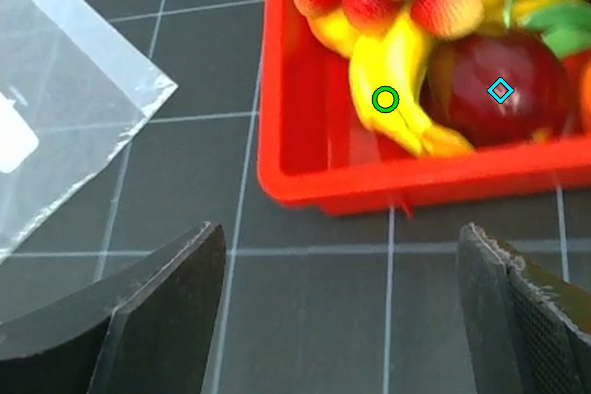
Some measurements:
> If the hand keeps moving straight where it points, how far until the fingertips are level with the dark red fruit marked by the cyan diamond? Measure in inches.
6.2 in
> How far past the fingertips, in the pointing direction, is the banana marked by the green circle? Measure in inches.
7.1 in
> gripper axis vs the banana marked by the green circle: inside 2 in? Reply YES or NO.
NO
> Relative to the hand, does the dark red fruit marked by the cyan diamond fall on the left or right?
Right
